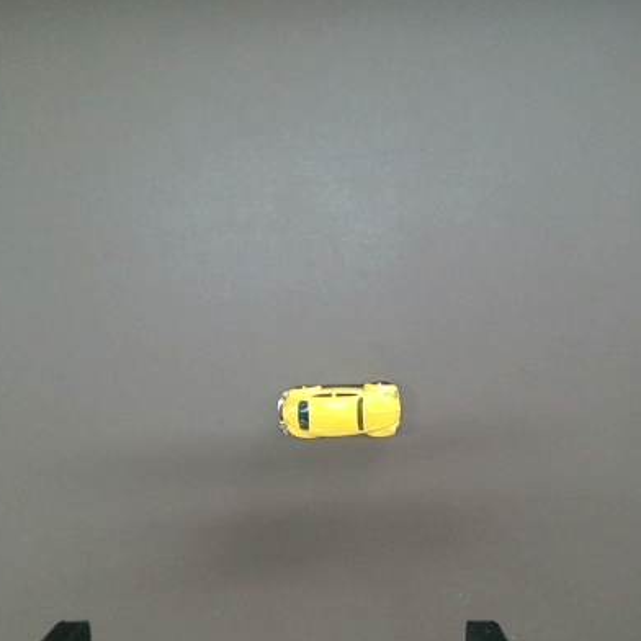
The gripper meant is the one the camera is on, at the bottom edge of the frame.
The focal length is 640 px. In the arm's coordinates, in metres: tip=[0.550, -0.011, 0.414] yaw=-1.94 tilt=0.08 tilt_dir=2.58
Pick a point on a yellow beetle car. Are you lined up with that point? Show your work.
Yellow beetle car: at (313, 409)
Spot straight below the gripper: (316, 381)
Error right in the picture ~ -0.003 m
Error up in the picture ~ -0.019 m
Picture right, in the arm's axes = (cos(yaw), sin(yaw)) = (cos(-1.94), sin(-1.94)) = (-0.361, -0.933)
Picture up, in the arm's axes = (-sin(yaw), cos(yaw)) = (0.933, -0.361)
Move = error right * picture right + error up * picture up = -0.003 * (-0.361, -0.933) + (-0.019) * (0.933, -0.361) = (-0.017, 0.010) m
Target = tip + move = (0.550, -0.011) + (-0.017, 0.010) = (0.533, -0.001) m
Length of the move = sqrt((-0.017)**2 + 0.010**2) = 0.01972 m
Lined up (within 0.02 m)? 0.01972 < 0.02, so yes
